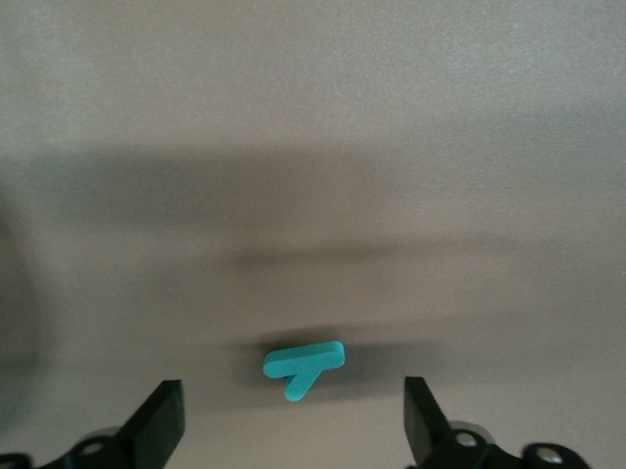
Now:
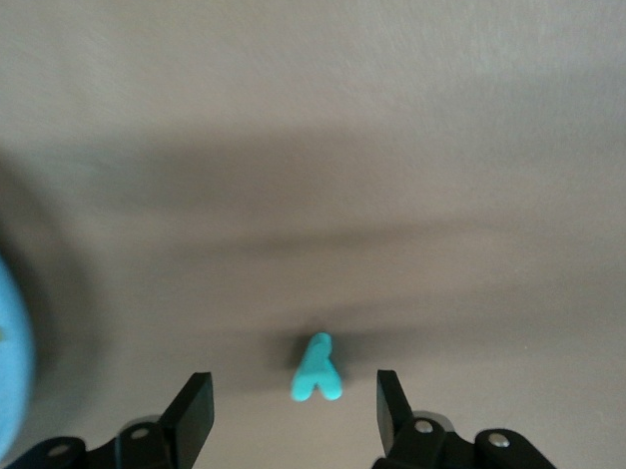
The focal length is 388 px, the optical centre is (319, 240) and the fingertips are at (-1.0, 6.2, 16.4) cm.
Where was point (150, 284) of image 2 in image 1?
[113, 296]
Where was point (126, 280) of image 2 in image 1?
[85, 291]
